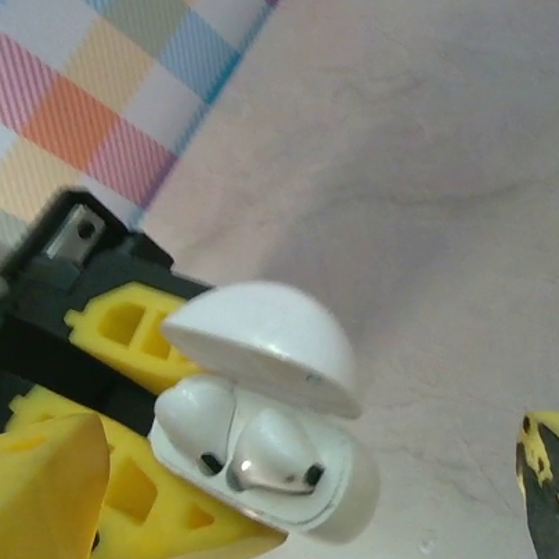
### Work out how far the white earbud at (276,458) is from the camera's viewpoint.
3.6 inches.

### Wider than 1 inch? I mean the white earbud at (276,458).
No.

